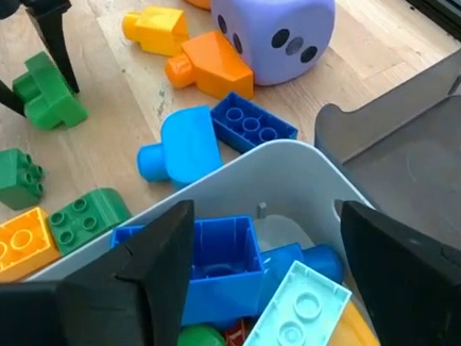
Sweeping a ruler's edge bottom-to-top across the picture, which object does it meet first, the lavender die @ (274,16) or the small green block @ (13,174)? The small green block
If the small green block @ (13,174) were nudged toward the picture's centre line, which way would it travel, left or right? Right
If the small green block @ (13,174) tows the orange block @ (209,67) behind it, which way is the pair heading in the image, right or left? Left
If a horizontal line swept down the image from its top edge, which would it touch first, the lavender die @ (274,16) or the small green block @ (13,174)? The lavender die
